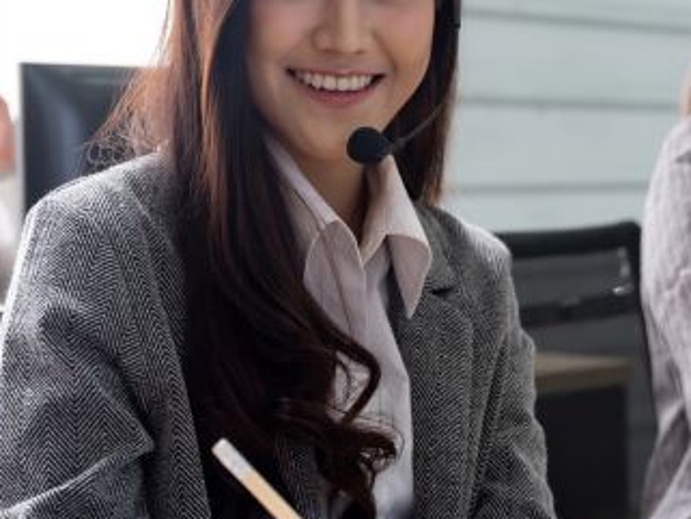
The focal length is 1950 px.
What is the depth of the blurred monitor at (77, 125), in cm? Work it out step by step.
Edge pixels: (29, 62), (29, 210)
Physical size ~ 16.4 cm
Apparent size = 210 - 62 = 148 px
Distance = focal length * physical size / apparent size = 1950 * 16.4 / 148 = 216.1 cm
